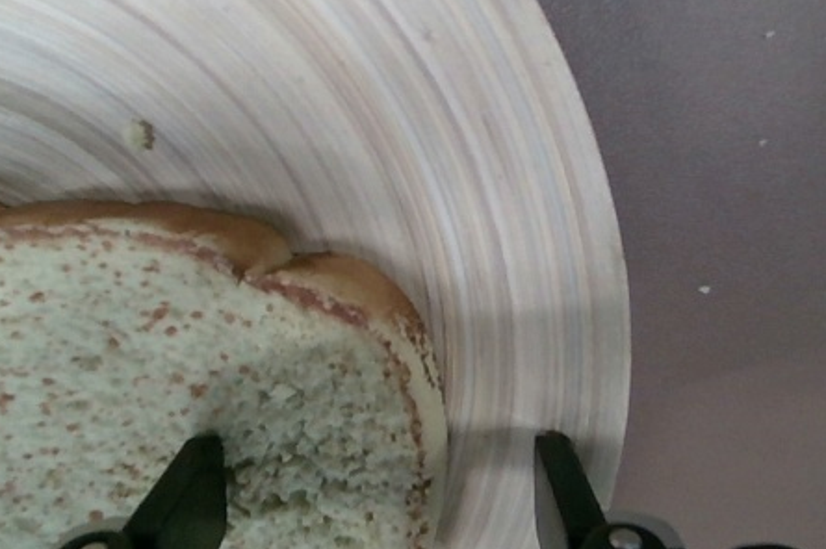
In the left-right direction, the bread at pixel [51, 349] is displaced from the claw by 6.3 cm left.
The bread at pixel [51, 349] sits 13.9 cm from the camera.
Measured in the wrist cam image, the bread at pixel [51, 349]'s vertical distance from the end effector's aim line is 3.4 cm up.
